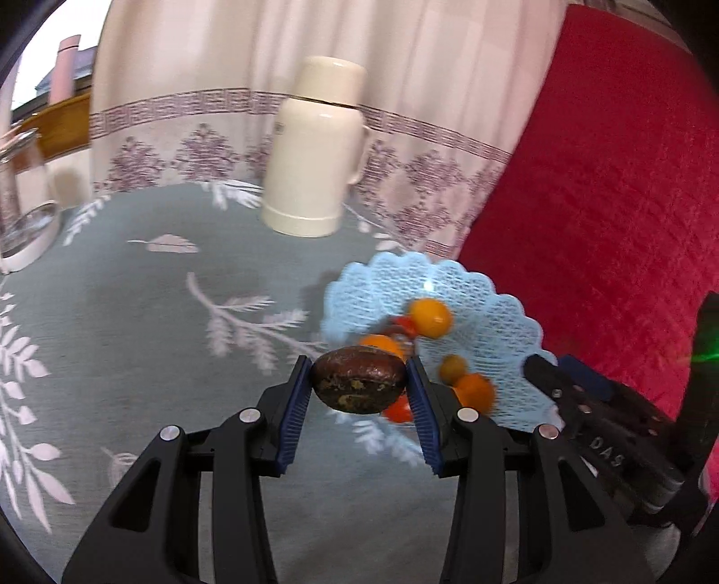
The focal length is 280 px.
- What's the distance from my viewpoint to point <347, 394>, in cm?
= 10.7
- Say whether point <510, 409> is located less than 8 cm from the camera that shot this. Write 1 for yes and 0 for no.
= 0
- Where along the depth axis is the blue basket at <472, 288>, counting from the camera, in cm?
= 28.8
